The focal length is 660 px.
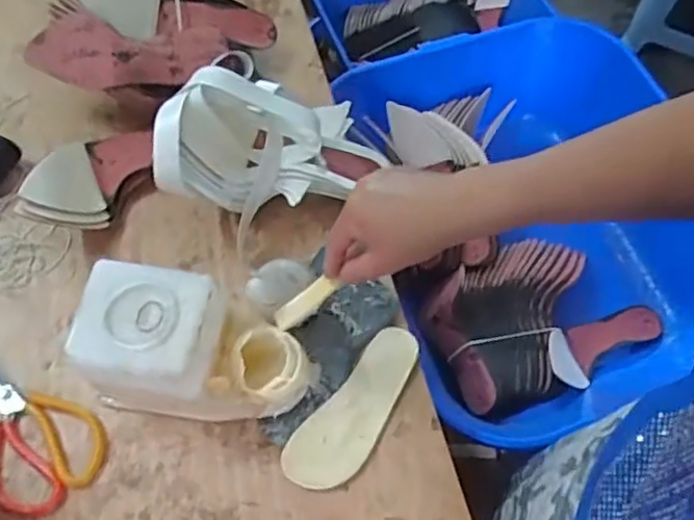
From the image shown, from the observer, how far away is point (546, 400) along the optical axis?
888 millimetres

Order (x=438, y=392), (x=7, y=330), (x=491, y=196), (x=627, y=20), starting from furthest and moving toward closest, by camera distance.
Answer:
(x=627, y=20)
(x=438, y=392)
(x=7, y=330)
(x=491, y=196)

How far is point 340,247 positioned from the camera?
52.3 cm

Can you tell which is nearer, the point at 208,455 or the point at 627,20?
the point at 208,455

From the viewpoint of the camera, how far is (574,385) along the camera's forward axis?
88.2cm

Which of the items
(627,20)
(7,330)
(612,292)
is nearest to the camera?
(7,330)

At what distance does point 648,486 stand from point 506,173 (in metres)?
0.23

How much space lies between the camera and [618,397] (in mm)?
886

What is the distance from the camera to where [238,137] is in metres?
0.71

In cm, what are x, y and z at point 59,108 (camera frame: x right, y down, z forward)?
(-36.7, -19.3, 84.3)

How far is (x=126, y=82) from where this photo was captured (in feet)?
2.45

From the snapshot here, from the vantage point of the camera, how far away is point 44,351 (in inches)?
27.41

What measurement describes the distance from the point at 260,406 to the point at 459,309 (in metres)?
0.37

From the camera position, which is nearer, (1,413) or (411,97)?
(1,413)

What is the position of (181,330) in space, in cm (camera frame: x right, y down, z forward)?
(-14.3, 6.1, 57.2)

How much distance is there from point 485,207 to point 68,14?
605mm

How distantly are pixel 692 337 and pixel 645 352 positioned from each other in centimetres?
6.5

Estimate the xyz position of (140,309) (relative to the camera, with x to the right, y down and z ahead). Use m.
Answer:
(-0.183, 0.044, 0.585)

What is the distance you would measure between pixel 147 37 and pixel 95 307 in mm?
367

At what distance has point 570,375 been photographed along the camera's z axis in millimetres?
891

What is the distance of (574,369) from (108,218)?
24.95 inches

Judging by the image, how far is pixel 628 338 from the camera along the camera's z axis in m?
0.95

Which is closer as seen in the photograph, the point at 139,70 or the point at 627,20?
the point at 139,70
